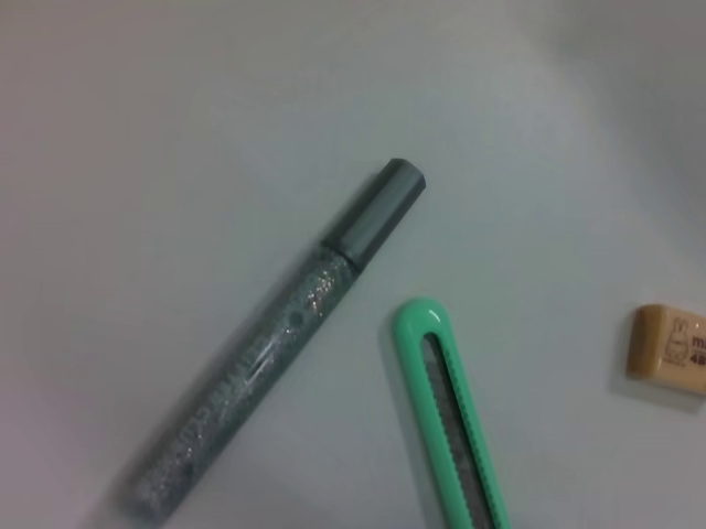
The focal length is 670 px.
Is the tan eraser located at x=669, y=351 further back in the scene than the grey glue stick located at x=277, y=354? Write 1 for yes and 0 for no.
1
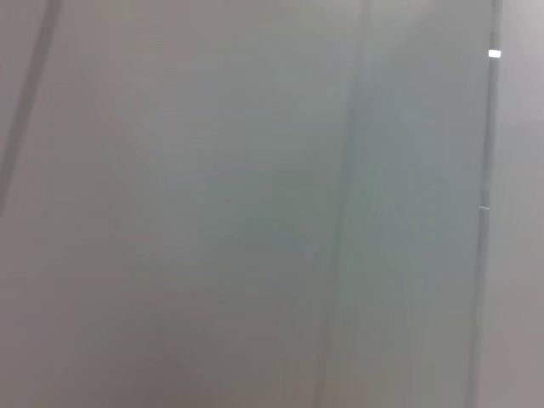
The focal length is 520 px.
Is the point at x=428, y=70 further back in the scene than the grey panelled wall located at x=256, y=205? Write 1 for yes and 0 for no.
1
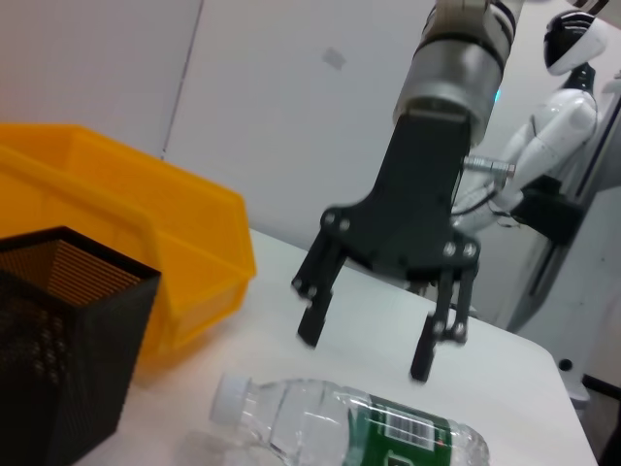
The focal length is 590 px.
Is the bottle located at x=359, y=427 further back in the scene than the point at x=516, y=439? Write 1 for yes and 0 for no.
0
